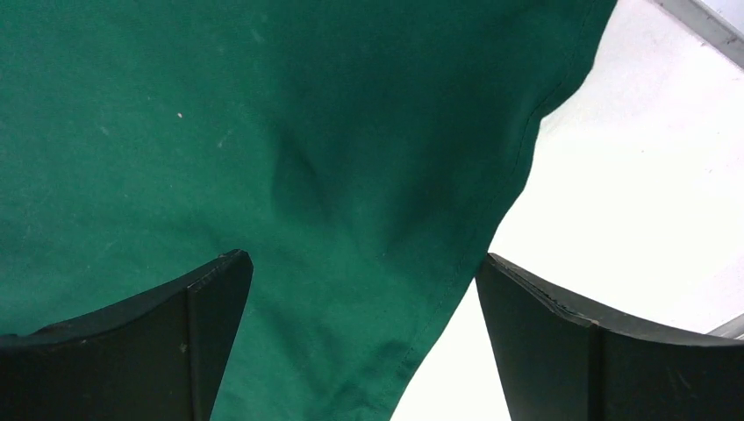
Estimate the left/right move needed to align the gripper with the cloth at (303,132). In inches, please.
Left: 0.9 in.
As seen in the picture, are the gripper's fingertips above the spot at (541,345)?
Yes.
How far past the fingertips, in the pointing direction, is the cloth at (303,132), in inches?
Approx. 1.4 in.
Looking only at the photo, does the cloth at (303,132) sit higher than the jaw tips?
Yes.
